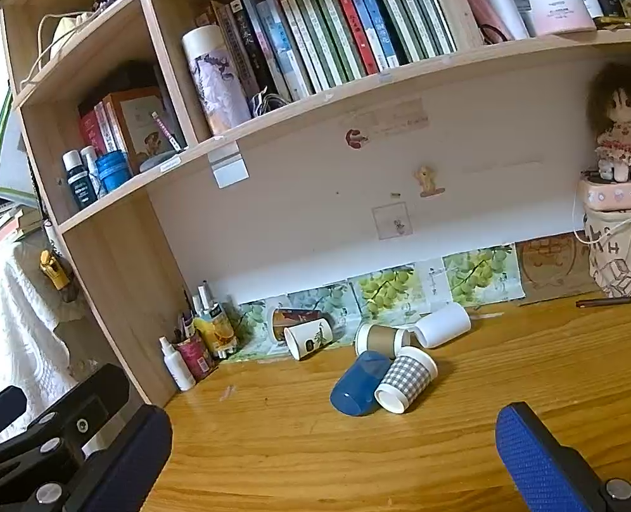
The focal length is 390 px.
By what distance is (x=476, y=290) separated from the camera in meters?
0.78

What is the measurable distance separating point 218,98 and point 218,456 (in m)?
0.55

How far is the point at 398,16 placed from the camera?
1.654ft

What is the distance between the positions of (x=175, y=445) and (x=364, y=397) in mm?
375

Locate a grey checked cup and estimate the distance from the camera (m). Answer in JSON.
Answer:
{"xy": [406, 378], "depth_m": 0.528}

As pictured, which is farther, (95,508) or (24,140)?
(24,140)

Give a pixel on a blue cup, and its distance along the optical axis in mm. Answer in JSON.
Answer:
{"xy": [360, 384], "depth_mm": 566}

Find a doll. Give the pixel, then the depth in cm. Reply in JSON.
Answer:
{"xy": [626, 125], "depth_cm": 49.7}

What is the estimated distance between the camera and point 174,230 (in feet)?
3.08

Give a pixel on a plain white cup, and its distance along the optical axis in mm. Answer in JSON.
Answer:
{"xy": [444, 324], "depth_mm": 648}

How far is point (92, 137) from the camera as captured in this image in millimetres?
729

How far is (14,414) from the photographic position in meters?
0.17

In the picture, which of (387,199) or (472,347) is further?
(387,199)

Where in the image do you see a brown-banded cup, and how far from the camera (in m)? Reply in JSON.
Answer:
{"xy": [382, 339], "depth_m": 0.663}

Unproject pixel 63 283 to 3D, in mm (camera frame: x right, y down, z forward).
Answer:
(-501, 41, 660)

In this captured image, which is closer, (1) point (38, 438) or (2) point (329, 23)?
(1) point (38, 438)

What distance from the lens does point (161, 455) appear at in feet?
0.31

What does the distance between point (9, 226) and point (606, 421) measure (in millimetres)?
1103

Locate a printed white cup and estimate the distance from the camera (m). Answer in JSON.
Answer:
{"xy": [308, 339], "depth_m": 0.778}

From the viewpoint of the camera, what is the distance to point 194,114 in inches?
20.36

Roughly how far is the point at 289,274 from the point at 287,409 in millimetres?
336

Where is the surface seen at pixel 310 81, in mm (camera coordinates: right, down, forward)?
(-10, -279, 582)

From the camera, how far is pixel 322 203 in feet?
2.66
